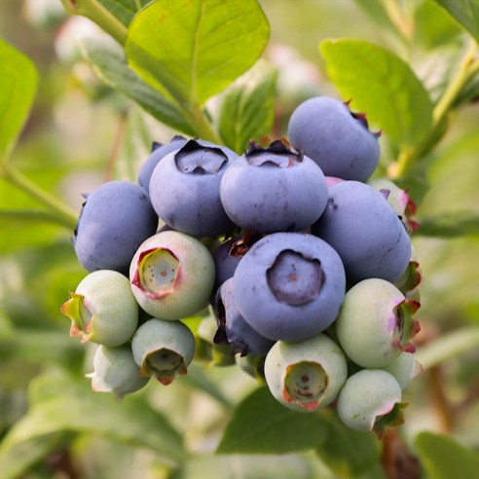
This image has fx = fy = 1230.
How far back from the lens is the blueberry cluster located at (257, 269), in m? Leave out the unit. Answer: 0.166
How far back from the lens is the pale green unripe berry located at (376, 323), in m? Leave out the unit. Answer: 0.168
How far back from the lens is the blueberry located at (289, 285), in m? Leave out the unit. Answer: 0.166
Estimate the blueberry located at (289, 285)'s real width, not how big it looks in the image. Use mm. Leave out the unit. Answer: 15
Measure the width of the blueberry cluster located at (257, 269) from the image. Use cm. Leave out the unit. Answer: 4.9
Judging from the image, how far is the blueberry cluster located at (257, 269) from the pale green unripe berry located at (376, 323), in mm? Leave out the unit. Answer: 18
